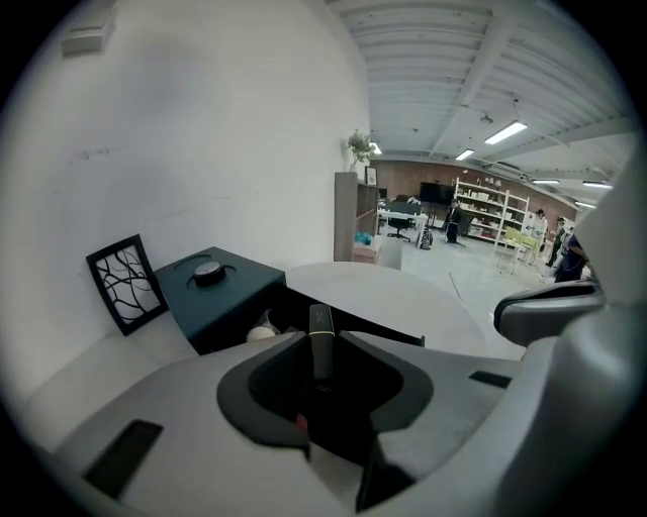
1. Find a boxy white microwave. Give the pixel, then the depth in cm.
No boxy white microwave in this image.
2. Does the photo show a small round knob?
Yep.
